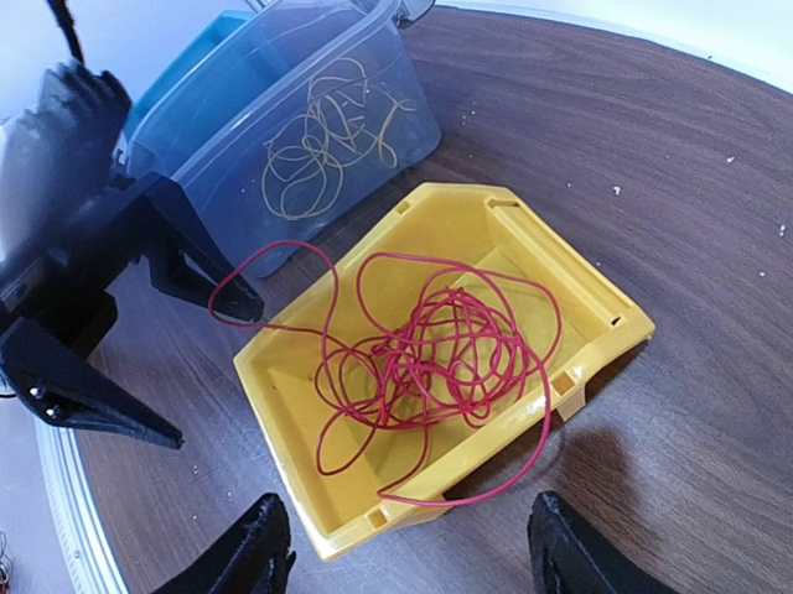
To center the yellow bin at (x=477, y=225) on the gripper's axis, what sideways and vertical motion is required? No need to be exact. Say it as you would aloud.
right by four centimetres, up by three centimetres
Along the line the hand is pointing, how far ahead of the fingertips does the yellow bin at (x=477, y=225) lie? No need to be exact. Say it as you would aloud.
seventeen centimetres
